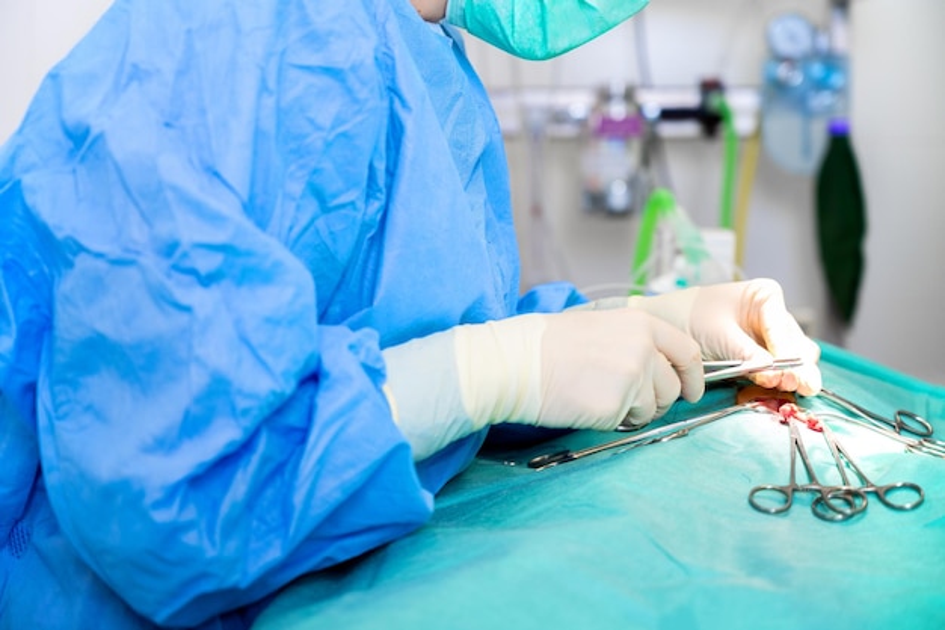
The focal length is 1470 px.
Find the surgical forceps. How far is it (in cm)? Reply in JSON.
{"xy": [637, 438], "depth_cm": 105.5}
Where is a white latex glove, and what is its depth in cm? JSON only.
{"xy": [541, 375], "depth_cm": 96.6}
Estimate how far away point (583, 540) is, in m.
0.884
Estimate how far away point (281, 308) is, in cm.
86.1
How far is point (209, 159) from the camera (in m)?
0.888
